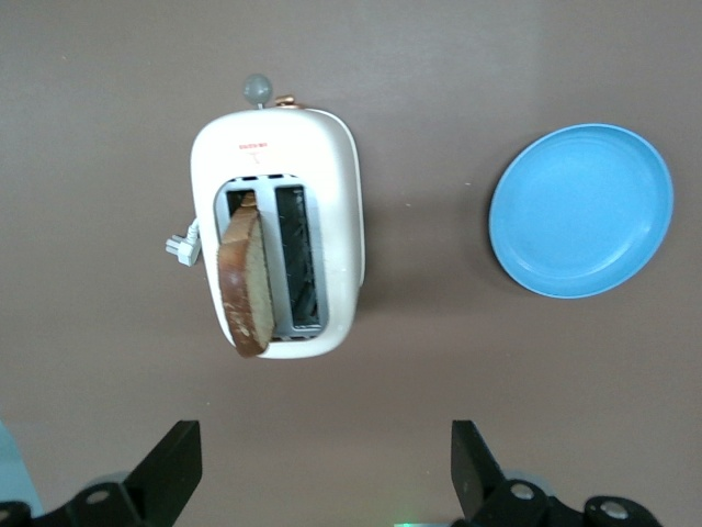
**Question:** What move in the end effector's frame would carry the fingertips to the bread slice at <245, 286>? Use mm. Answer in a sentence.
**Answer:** Move the gripper 67 mm left, 37 mm up and 139 mm forward.

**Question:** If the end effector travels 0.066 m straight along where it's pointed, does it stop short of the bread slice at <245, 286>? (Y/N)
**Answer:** Y

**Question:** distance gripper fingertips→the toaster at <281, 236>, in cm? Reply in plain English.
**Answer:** Straight-line range from the fingertips to the toaster at <281, 236>: 22.8 cm.

